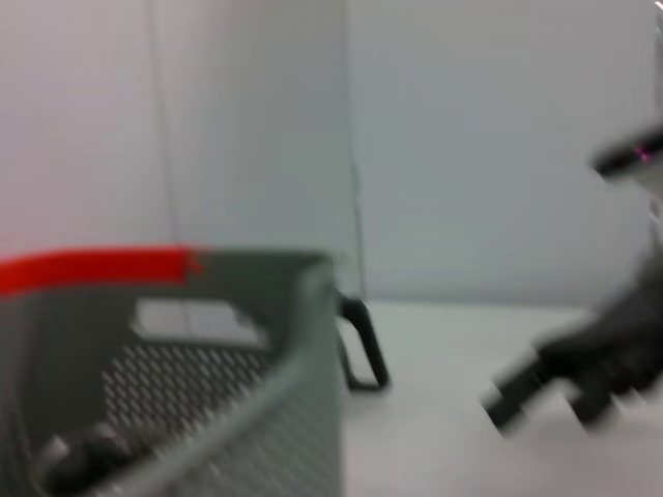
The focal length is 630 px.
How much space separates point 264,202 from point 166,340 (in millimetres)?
322

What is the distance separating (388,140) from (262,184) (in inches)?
9.66

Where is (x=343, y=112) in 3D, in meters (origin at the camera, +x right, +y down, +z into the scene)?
(0.026, -0.201, 0.901)

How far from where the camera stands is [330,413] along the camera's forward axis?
1.058ft

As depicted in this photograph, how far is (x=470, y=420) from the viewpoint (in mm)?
532

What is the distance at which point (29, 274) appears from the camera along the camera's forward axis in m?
0.429

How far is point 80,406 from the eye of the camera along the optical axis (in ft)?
1.464

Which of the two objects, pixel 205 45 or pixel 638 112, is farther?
pixel 638 112

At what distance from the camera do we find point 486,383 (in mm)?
601

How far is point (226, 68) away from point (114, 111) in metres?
0.170

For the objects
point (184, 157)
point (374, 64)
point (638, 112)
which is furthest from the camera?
point (374, 64)

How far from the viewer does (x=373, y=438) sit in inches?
20.46

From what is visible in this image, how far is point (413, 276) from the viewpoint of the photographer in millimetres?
916

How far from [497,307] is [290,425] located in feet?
1.957

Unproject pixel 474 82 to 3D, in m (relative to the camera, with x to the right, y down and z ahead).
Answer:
(0.196, -0.223, 0.828)

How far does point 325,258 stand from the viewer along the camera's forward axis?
340 mm

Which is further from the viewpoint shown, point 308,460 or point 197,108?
point 197,108

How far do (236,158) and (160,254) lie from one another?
281mm

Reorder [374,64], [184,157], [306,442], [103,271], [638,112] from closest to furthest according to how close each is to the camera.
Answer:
1. [306,442]
2. [103,271]
3. [184,157]
4. [638,112]
5. [374,64]

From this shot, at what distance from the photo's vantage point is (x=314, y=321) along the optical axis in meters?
0.292

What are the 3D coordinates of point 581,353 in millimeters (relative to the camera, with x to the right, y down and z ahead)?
(142, 56, 353)

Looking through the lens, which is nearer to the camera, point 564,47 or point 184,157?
point 184,157

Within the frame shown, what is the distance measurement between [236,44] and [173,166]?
17.3 cm
